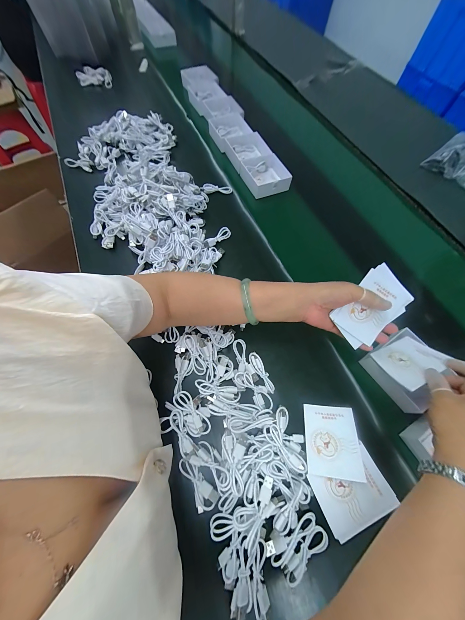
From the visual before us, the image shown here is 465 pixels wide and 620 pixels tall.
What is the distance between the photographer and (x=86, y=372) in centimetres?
18.3

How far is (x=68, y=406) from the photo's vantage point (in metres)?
0.166

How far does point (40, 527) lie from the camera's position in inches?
5.13

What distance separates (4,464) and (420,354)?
47.9 centimetres

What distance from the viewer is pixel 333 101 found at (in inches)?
34.10

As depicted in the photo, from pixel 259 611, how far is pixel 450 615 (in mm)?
194

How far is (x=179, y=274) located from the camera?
308 millimetres

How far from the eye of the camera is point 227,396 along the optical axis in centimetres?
33.1

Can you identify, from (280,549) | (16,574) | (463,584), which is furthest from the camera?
(280,549)

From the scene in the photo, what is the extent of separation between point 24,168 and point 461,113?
2892 mm

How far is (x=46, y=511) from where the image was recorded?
0.446 ft

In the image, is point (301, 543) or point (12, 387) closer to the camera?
point (12, 387)

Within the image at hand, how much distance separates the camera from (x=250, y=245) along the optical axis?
466 millimetres

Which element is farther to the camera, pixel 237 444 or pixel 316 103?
pixel 316 103

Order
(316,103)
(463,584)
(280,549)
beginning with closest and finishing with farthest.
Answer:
(463,584), (280,549), (316,103)

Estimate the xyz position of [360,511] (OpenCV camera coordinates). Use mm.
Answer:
(161, 253, 269)

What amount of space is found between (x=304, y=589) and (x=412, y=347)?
358 millimetres

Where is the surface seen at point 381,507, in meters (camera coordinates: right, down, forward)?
(0.187, 0.247, 0.267)

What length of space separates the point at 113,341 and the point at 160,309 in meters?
0.095

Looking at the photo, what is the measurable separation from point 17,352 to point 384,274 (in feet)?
1.327

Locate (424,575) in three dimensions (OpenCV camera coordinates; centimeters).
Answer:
(15.8, 21.9, 17.7)

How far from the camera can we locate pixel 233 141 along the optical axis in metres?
0.611

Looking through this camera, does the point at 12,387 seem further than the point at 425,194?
No
